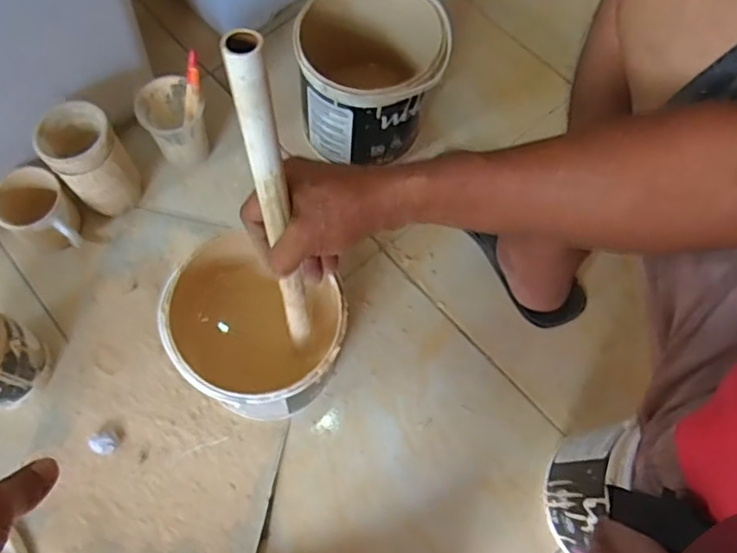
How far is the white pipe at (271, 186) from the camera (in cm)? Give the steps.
Opposite edges: (239, 28), (296, 344)
True size ≈ 25.4 cm
Apparent size = √((296 − 239)² + (344 − 28)²) = 321 px
Focal length ≈ 580 px
Distance from the camera = focal length × true size ÷ apparent size = 580 × 25.4 ÷ 321 = 45.9 cm
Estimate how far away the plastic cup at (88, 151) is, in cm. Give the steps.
Opposite edges: (47, 112), (138, 203)
True size ≈ 16.9 cm
Apparent size = √((138 − 47)² + (203 − 112)²) = 129 px
Distance from the camera = focal length × true size ÷ apparent size = 580 × 16.9 ÷ 129 = 76.0 cm
